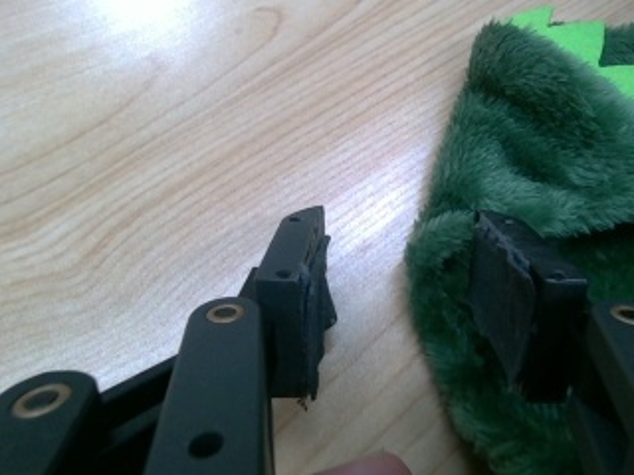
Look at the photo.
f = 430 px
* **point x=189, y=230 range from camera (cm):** 11
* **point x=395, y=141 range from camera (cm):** 13
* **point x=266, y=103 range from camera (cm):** 13
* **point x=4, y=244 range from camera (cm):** 11
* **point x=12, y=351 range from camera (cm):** 10
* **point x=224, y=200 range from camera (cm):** 12
